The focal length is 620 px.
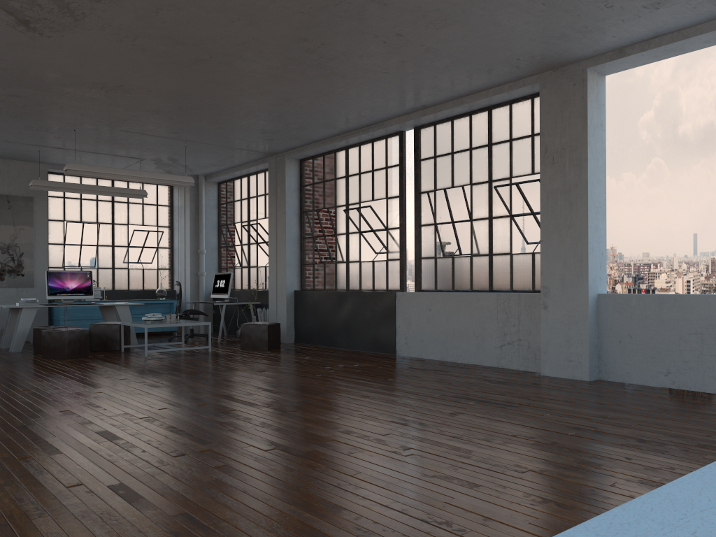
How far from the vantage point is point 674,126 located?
32121 millimetres

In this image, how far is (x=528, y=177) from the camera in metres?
38.6

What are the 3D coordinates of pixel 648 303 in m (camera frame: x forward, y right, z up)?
(5.99, 2.81, -0.17)

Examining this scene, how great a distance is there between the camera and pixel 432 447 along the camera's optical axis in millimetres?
3766

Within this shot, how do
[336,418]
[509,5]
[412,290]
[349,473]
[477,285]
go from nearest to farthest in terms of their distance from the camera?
[349,473] → [336,418] → [509,5] → [477,285] → [412,290]

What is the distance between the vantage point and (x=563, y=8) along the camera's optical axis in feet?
16.8

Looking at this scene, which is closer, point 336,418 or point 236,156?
point 336,418

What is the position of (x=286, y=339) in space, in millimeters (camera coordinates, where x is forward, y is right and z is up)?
(10554, -1220, -914)

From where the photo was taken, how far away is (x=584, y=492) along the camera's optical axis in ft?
9.61

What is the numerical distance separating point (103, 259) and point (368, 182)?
6.13 m

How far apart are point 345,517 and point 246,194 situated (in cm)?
1022

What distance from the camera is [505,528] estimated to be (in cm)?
250

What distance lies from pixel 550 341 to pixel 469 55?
3067mm

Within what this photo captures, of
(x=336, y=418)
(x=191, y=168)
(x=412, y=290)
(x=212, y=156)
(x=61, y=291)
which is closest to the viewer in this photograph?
(x=336, y=418)

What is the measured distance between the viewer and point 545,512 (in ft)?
8.79

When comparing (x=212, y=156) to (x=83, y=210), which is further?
(x=83, y=210)

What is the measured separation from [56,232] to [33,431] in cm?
864

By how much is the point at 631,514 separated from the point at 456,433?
396 cm

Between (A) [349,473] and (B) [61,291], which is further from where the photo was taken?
(B) [61,291]

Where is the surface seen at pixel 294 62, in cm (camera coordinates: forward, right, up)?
(633, -65, 228)

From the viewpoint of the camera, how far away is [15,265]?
11103 mm

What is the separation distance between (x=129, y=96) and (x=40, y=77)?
97 cm

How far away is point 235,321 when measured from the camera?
40.2 feet
